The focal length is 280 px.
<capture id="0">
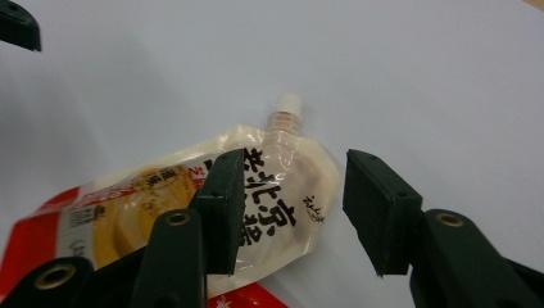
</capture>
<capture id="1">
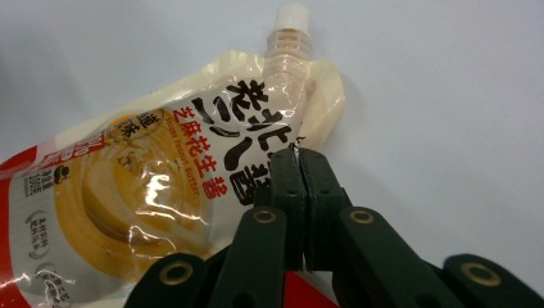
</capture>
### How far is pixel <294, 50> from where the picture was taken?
109 millimetres

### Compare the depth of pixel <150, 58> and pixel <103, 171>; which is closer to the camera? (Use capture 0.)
pixel <103, 171>

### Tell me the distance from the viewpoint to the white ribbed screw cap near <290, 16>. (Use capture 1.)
116 millimetres

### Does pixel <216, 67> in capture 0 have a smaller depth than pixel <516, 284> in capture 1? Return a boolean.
false

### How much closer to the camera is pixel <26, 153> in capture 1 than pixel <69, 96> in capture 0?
80 millimetres

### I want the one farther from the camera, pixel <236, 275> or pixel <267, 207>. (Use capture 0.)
pixel <267, 207>

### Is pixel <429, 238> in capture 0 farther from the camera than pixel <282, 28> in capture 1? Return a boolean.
false

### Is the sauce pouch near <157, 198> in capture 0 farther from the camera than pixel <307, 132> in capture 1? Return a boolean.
true

